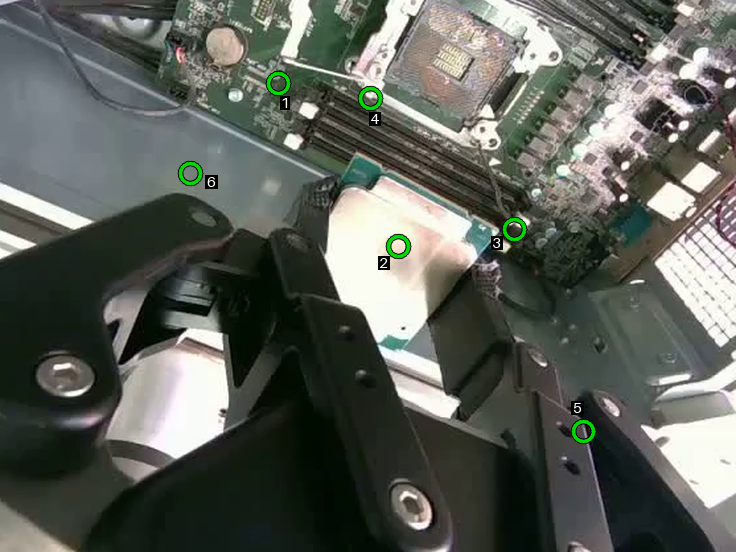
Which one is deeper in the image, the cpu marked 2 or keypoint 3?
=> keypoint 3
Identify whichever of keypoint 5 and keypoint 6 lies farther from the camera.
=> keypoint 6
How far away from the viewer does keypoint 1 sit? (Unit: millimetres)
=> about 295 millimetres
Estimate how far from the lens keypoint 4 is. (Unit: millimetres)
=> about 296 millimetres
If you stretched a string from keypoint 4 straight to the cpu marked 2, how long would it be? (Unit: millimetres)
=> about 168 millimetres
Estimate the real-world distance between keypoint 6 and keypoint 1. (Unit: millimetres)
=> about 83 millimetres
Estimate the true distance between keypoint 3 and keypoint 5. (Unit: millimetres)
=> about 246 millimetres
